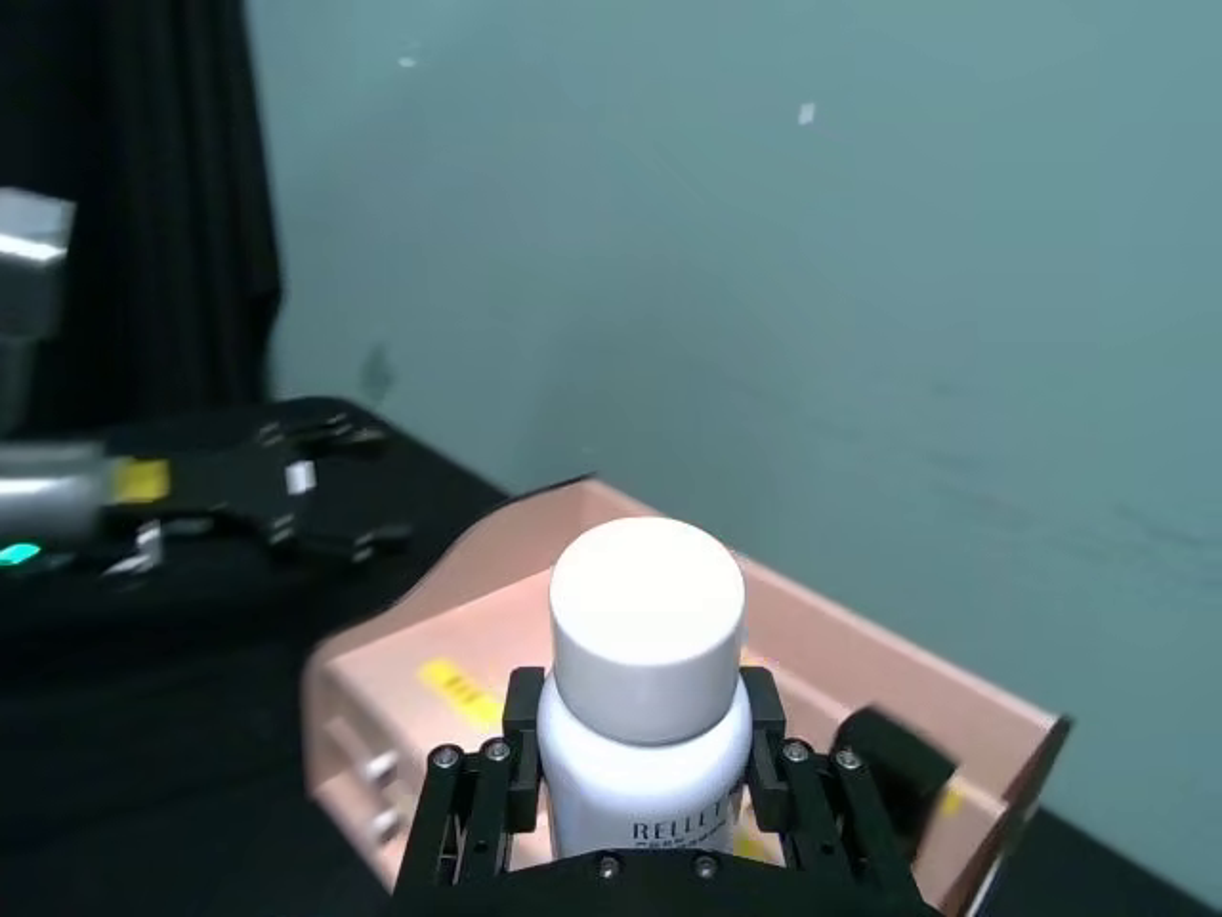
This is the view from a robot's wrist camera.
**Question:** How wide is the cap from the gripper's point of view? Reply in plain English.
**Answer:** The physical width of the cap comes out to 3.2 centimetres.

